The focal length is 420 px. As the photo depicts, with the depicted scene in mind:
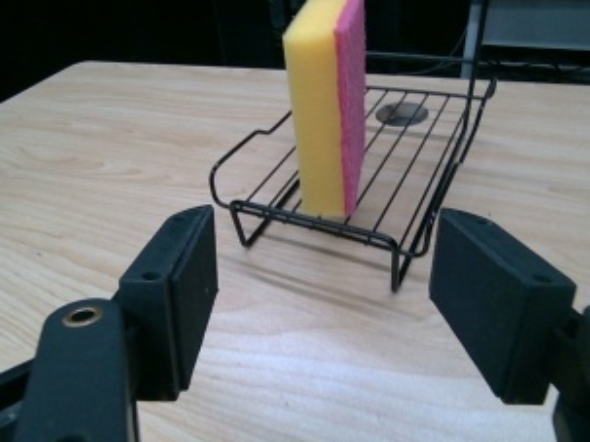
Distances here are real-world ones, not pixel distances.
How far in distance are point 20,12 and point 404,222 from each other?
1.173 meters

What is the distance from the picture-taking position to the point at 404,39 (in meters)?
1.515

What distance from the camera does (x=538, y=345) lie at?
0.238ft

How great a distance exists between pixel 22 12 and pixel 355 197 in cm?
117.3

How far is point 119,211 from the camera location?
354mm

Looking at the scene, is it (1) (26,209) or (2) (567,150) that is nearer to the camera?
(2) (567,150)

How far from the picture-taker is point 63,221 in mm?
355

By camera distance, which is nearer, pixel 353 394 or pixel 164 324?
pixel 164 324

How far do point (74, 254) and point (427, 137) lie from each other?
0.308 meters

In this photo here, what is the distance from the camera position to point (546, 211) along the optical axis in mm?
286

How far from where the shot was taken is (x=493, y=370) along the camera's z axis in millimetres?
78

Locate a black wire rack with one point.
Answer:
(421,145)

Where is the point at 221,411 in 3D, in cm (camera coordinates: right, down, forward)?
(-3.7, 9.6, 21.2)

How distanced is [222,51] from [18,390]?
167.6cm

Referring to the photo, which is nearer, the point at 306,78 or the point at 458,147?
the point at 306,78

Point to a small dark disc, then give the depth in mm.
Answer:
[402, 113], 413 mm

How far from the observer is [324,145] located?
0.224m

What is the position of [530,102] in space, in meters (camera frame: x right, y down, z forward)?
(0.218, -0.110, 0.394)

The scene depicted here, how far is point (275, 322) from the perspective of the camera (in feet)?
0.813
